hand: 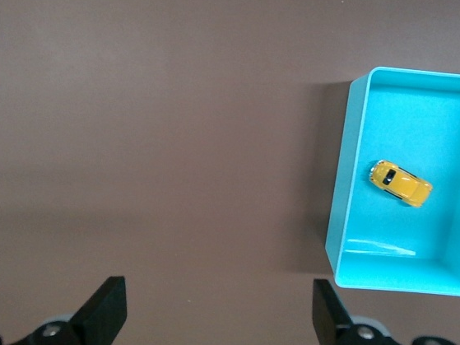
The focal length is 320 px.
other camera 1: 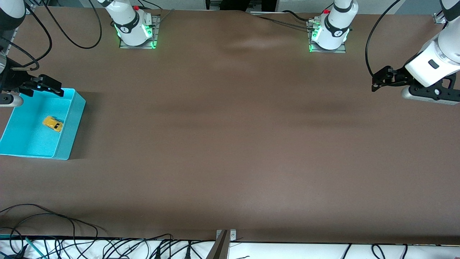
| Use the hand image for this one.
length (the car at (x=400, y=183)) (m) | 0.102 |
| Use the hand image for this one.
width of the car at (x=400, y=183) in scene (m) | 0.042 |
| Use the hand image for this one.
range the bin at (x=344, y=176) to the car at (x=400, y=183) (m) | 0.100 |
